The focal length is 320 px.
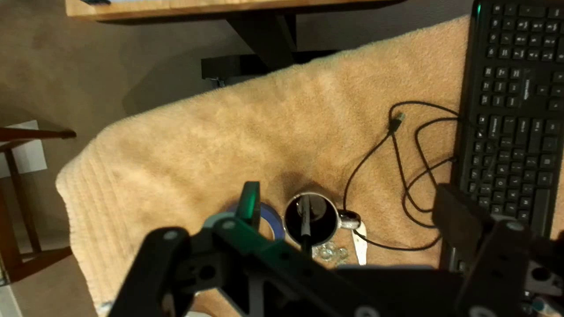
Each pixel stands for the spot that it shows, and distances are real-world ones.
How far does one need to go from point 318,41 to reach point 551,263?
3.956 feet

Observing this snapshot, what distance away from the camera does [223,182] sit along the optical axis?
0.513 meters

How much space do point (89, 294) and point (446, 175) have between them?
1.712 meters

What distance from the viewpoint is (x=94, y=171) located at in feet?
1.777

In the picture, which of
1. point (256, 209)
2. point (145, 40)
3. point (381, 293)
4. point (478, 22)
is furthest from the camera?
point (145, 40)

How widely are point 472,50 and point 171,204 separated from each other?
1.638ft

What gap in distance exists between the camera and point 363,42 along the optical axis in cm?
119.1

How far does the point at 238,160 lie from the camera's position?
50.8cm

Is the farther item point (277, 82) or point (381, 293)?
point (277, 82)

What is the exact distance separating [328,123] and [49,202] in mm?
1488

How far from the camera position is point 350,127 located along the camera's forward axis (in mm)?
477

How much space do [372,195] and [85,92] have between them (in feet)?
4.479

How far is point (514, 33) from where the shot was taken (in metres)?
0.433

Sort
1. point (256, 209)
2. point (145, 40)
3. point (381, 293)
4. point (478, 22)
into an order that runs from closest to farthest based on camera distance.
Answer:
point (381, 293) → point (256, 209) → point (478, 22) → point (145, 40)

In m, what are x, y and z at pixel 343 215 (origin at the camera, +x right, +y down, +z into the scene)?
(0.082, 0.077, 0.448)

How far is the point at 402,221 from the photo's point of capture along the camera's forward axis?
47.8 cm

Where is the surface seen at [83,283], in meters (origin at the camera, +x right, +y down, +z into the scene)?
(-0.958, 0.594, 1.549)

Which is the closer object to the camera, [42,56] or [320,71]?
[320,71]

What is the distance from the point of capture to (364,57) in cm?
47.4

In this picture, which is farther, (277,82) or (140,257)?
(277,82)

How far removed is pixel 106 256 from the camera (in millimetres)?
549

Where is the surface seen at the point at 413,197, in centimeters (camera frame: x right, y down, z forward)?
(19.2, 5.6, 47.7)

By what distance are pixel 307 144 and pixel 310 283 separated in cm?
41.6
